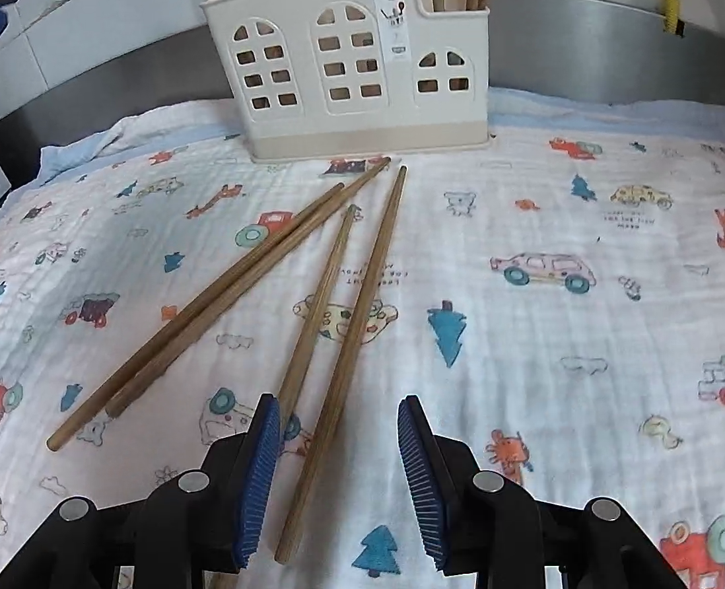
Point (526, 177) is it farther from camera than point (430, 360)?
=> Yep.
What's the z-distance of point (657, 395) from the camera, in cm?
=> Roughly 13.9 cm.
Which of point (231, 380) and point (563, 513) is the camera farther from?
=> Point (231, 380).
